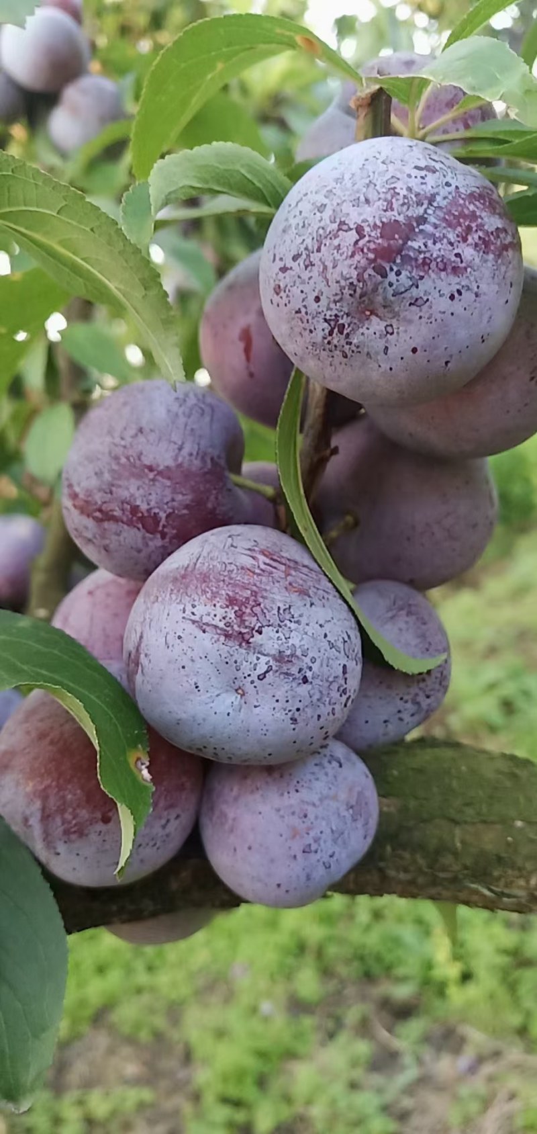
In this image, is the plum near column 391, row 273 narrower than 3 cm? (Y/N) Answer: N.
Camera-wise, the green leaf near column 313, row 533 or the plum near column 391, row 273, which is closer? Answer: The plum.
